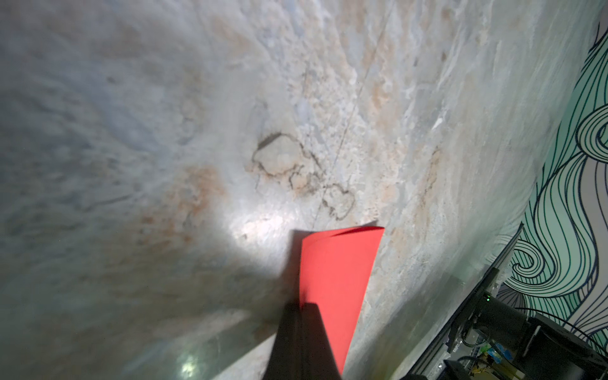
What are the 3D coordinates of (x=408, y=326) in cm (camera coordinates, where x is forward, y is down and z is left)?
(21.7, 12.7, -11.0)

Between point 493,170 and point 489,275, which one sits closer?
point 493,170

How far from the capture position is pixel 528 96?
22.9 centimetres

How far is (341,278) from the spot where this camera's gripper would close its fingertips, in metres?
0.031

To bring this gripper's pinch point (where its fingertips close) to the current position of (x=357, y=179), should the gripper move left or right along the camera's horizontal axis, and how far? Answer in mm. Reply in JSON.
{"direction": "right", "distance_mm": 27}

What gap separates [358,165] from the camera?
98 mm

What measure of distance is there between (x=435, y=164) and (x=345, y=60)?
0.342ft

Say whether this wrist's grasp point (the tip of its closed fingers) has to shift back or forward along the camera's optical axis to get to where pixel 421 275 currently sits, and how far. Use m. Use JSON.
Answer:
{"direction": "forward", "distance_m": 0.099}

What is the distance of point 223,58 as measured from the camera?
5.5 centimetres

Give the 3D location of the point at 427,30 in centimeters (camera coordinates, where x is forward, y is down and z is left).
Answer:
(9.9, -7.2, -6.0)

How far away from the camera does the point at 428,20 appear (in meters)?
0.098

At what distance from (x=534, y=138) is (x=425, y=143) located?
326mm

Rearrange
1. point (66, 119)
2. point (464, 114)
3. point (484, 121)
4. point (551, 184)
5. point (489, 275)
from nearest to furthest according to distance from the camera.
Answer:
point (66, 119) < point (464, 114) < point (484, 121) < point (489, 275) < point (551, 184)

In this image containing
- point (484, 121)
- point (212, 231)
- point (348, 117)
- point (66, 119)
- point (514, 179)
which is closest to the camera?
point (66, 119)

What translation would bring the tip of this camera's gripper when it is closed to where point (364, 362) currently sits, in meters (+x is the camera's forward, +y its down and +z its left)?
(0.076, 0.077, -0.052)

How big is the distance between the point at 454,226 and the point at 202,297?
0.760ft

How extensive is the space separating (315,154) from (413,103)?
0.218ft

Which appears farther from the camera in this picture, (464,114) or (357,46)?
(464,114)

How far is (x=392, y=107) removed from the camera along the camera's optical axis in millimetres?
100

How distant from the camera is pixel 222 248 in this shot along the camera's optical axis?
69 mm

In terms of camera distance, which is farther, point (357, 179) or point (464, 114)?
point (464, 114)

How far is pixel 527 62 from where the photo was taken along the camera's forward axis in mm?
195

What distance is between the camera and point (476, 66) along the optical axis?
0.139 m

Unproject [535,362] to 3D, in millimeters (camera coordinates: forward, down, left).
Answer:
(314, 234, -349)

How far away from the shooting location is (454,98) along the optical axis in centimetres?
13.4

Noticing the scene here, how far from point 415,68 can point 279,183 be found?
0.285ft

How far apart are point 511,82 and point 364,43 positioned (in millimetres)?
195
